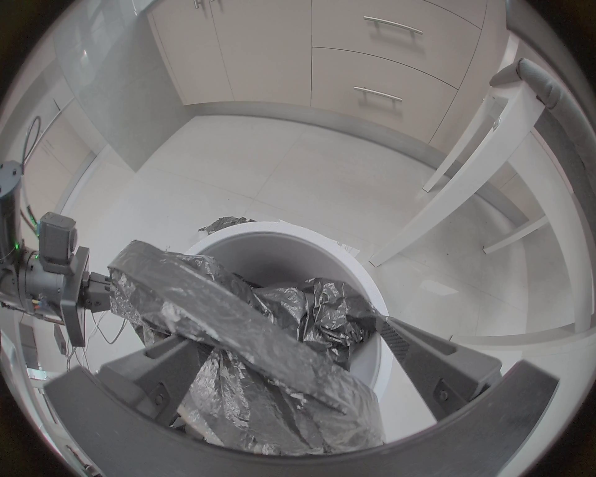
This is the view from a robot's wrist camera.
Input: Find the depth of the spot at column 420, row 227. Measure in cm. Leave out the unit.
Output: 20.6
Input: whats closer to the camera the spot at column 211, row 239 or the spot at column 395, row 229
Output: spot at column 211, row 239
Input: Estimate how far from the lens the spot at column 372, row 177 is. Measure in cm. Leave out the unit.
Output: 49.9
Input: The spot at column 393, row 131 vs the spot at column 217, row 239: is the first one nearer the camera? True or false?
Output: false
